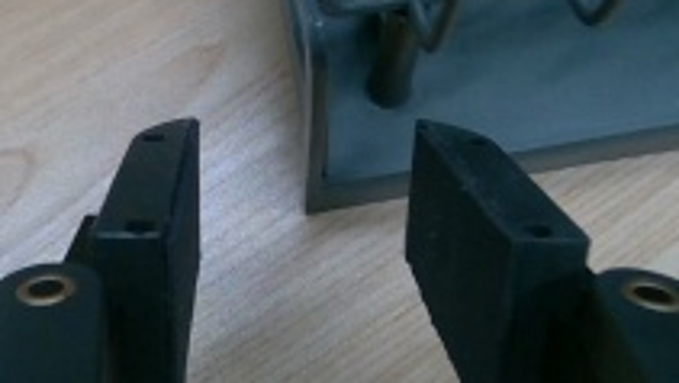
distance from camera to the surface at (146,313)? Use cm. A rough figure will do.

7

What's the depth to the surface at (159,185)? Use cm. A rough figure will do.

8

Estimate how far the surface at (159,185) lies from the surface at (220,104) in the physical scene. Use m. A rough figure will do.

0.08

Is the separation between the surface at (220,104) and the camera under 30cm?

yes

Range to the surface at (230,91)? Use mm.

160

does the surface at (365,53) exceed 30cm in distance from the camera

no

